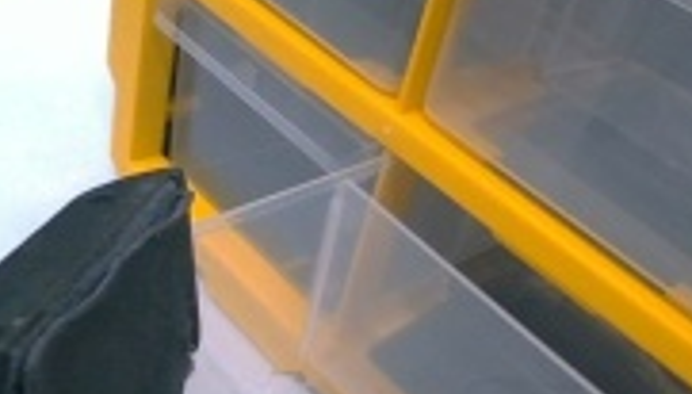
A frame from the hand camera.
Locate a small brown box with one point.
Not in view.

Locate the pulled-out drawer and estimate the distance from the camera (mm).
(468, 388), 229 mm

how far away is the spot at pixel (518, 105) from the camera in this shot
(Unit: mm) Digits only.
217

